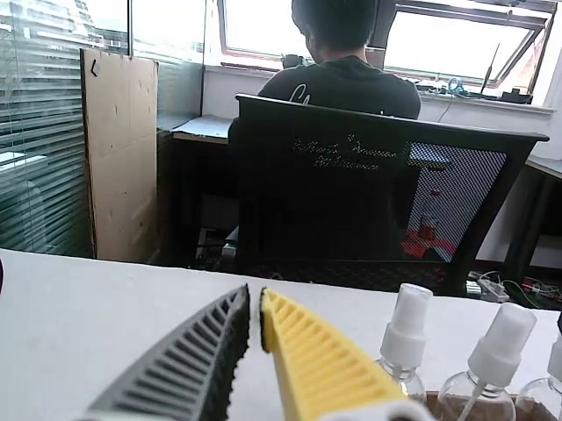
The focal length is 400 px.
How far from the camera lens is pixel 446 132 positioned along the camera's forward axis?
60.1cm

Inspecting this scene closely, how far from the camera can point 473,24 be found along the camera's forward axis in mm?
2134

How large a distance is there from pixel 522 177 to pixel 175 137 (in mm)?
1804

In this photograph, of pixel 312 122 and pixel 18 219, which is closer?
pixel 312 122

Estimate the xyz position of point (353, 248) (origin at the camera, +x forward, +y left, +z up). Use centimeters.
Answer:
(74.0, -13.5, -6.8)

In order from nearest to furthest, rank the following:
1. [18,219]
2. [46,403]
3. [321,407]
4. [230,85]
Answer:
[321,407] < [46,403] < [18,219] < [230,85]

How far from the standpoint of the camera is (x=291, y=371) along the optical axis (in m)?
0.092

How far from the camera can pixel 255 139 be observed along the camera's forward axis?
0.640 meters

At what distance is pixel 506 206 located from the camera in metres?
2.209

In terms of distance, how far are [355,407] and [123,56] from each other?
1.214 metres

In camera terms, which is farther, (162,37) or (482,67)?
(482,67)

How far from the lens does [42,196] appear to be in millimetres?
885

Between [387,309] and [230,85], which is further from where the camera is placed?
[230,85]

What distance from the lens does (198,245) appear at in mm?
2020

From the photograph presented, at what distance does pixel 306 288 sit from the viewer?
498 millimetres

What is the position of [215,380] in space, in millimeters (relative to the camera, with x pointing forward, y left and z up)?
(86, 14, -36)

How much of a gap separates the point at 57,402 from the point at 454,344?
37.2 centimetres

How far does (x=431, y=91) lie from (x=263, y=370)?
208.0 centimetres

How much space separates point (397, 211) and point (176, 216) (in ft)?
4.062

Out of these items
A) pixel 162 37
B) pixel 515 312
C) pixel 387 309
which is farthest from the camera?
pixel 162 37

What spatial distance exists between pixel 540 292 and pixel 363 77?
1.767 meters

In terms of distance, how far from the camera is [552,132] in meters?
2.076

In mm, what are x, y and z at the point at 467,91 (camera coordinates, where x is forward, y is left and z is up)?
(2150, -1007, 652)
